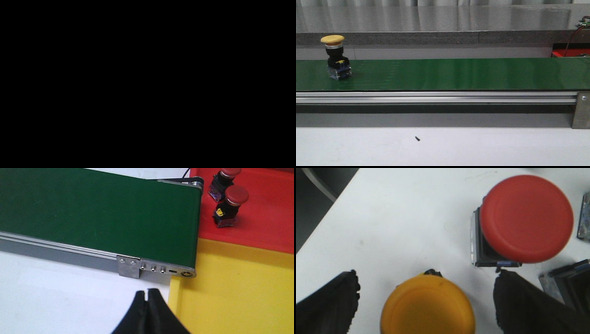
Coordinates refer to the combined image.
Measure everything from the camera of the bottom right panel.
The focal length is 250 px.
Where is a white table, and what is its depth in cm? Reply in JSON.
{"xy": [411, 195], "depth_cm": 18.9}
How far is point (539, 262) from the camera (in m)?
0.10
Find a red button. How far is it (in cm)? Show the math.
Pixel: (526, 218)
Edge pixels: (494, 186), (559, 251)
Span in the image = sqrt((559 - 494)^2 + (251 - 186)^2) = 92 px
Actual span: about 3.8 cm
Depth = focal length * actual span / span in the image = 250 * 3.8 / 92 = 10.3 cm
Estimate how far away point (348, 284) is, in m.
0.11
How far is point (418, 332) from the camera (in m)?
0.10
